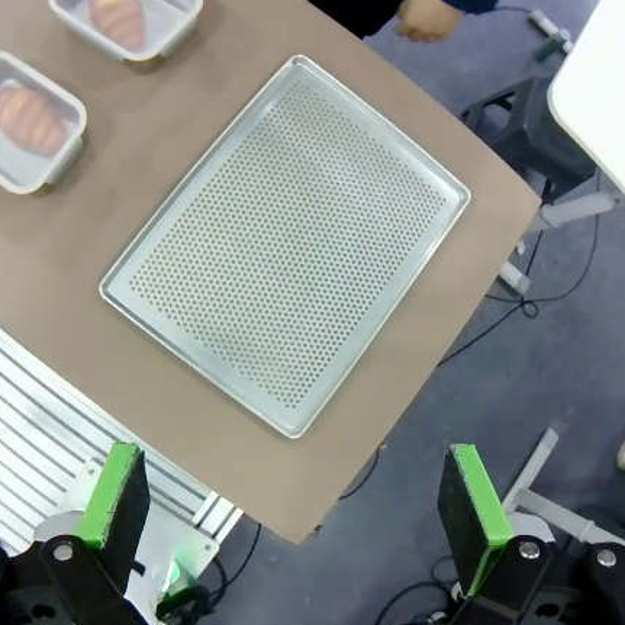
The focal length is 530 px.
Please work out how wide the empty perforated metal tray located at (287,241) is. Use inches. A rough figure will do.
16 in.
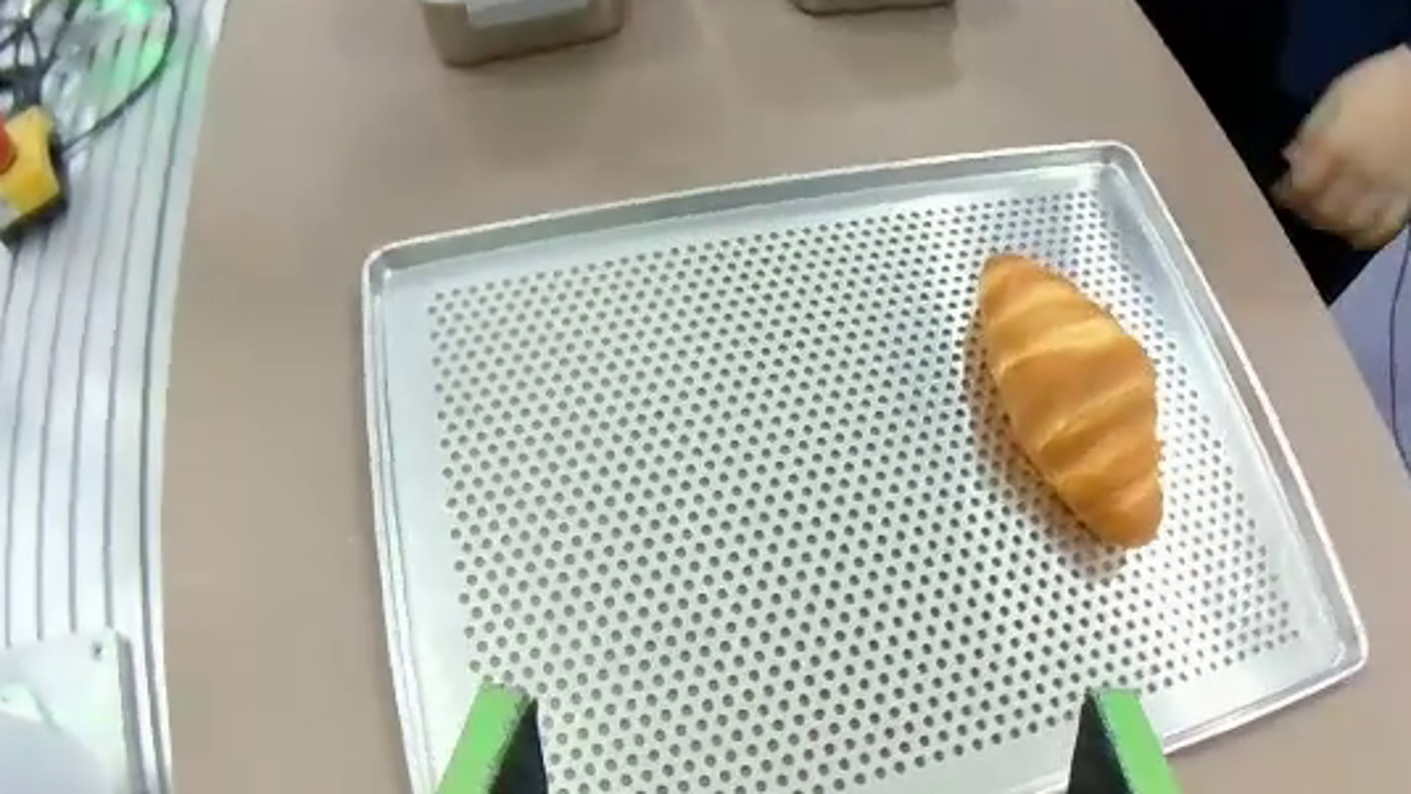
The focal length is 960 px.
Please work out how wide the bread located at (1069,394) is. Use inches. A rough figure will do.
3 in.
